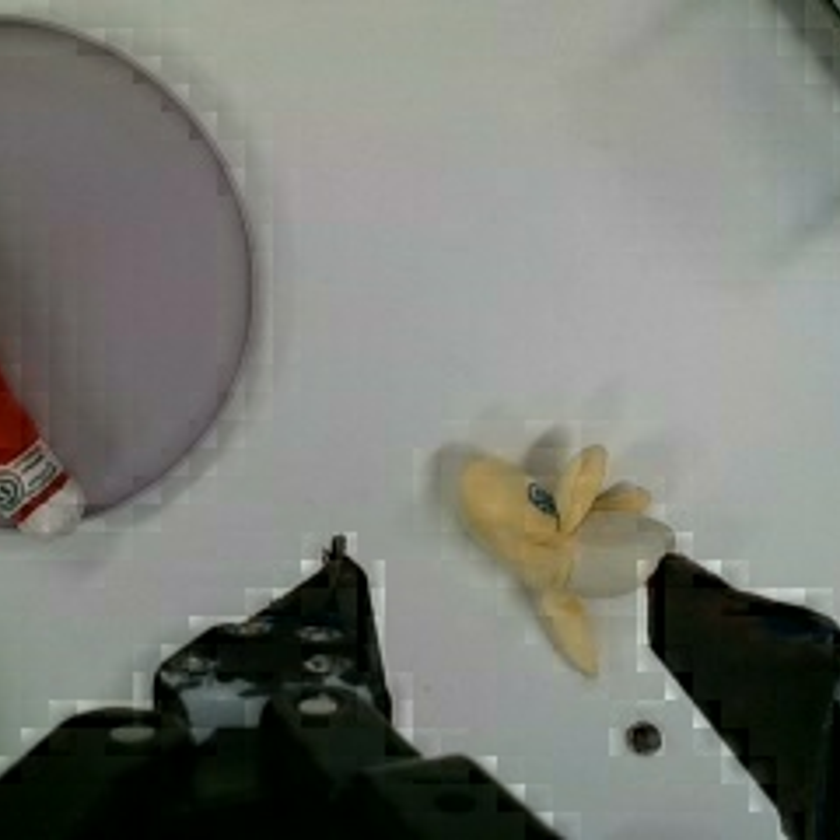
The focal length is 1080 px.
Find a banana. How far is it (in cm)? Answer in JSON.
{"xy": [551, 526], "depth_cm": 52.4}
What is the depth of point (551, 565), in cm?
52.4
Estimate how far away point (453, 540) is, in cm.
53.7
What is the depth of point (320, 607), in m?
0.139
